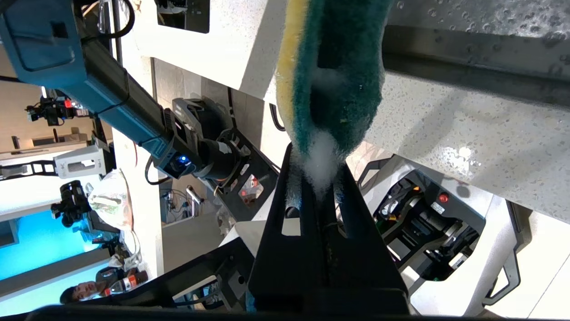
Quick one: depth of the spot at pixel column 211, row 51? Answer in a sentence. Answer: The depth of the spot at pixel column 211, row 51 is 27.1 inches.
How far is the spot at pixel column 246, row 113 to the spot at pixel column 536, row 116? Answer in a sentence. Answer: Going straight from the spot at pixel column 246, row 113 to the spot at pixel column 536, row 116 covers 74.5 inches.
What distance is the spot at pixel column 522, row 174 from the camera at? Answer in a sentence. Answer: The image puts the spot at pixel column 522, row 174 at a depth of 11.4 inches.
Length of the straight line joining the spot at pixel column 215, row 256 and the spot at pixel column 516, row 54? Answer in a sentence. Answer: The vector from the spot at pixel column 215, row 256 to the spot at pixel column 516, row 54 has a length of 20.2 inches.
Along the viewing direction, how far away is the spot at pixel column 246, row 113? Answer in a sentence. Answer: Along the camera's viewing axis, the spot at pixel column 246, row 113 is 81.6 inches out.
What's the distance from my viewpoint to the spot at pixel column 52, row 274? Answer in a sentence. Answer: As far as I can tell, the spot at pixel column 52, row 274 is 120.2 inches from the camera.
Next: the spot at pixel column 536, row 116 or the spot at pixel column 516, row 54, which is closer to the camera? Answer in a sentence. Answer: From the camera's viewpoint, the closer of the spot at pixel column 536, row 116 and the spot at pixel column 516, row 54 is the spot at pixel column 536, row 116.
